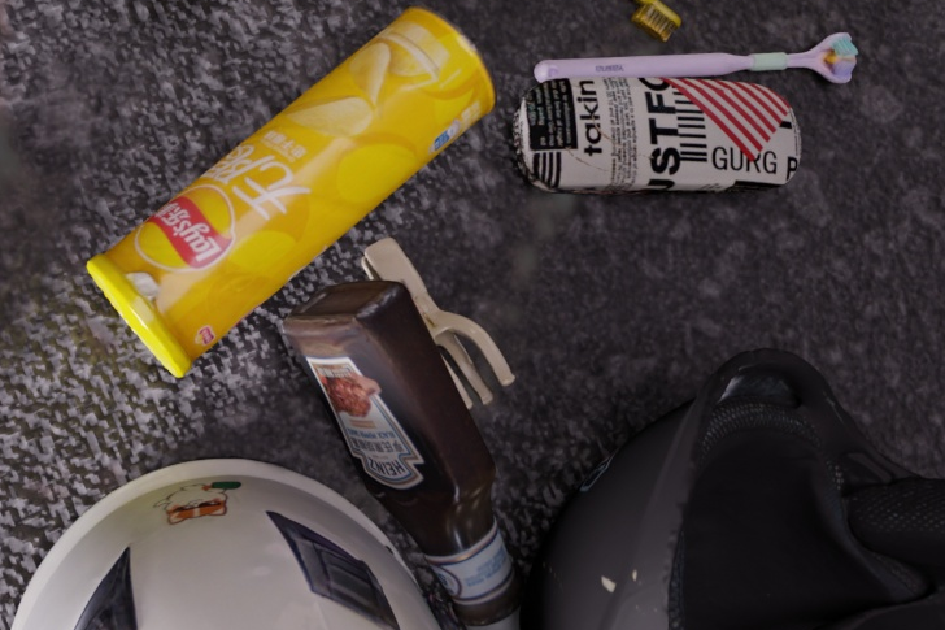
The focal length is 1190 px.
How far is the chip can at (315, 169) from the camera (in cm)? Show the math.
Opposite edges: (126, 324), (468, 39)
Physical size across the line of sight ≈ 22.1 cm
Size in pixels = √((468 − 126)² + (324 − 39)²) = 445 px
Distance = focal length × physical size ÷ size in pixels = 1190 × 22.1 ÷ 445 = 59.1 cm
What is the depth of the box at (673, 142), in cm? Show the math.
Opposite edges: (514, 136), (800, 131)
Physical size across the line of sight ≈ 15.5 cm
Size in pixels = √((800 − 514)² + (136 − 131)²) = 286 px
Distance = focal length × physical size ÷ size in pixels = 1190 × 15.5 ÷ 286 = 64.5 cm
